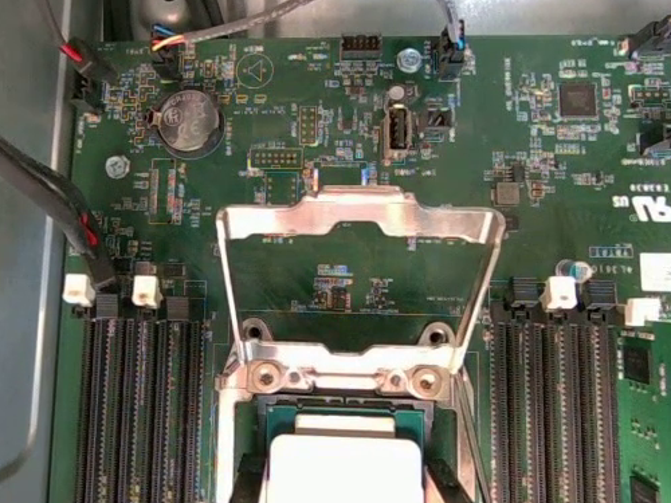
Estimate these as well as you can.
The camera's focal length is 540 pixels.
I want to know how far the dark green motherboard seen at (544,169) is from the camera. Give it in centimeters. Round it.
16 centimeters
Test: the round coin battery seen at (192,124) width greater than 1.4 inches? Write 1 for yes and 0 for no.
0
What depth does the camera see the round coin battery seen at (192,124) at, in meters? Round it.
0.17 meters
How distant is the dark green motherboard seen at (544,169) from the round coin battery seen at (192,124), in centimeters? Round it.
11 centimeters
